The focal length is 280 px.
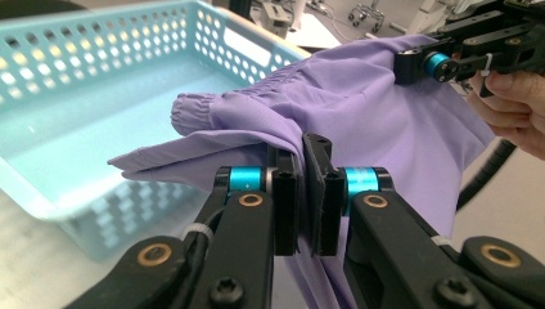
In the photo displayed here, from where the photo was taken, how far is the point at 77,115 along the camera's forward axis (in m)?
0.299

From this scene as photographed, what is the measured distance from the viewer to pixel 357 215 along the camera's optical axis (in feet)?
0.229

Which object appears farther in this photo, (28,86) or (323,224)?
(28,86)

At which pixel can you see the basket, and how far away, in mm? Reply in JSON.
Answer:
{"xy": [84, 102], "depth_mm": 313}

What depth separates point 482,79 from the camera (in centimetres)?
20.9

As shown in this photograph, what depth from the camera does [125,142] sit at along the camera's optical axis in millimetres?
291

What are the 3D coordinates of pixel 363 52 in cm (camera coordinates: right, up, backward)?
(6.4, 7.3, -19.8)

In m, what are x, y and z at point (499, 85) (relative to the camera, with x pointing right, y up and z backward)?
(0.160, 0.049, -0.195)

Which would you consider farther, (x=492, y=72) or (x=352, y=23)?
(x=352, y=23)

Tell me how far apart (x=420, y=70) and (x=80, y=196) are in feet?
0.942

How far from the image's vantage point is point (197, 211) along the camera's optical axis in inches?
10.13

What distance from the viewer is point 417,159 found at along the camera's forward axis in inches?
7.06

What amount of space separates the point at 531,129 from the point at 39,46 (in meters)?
0.447

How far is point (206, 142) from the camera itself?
0.118 meters

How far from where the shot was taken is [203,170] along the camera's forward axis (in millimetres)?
128

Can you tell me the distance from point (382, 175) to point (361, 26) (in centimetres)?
315.4

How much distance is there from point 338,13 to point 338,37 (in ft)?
2.232

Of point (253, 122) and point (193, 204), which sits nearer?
point (253, 122)
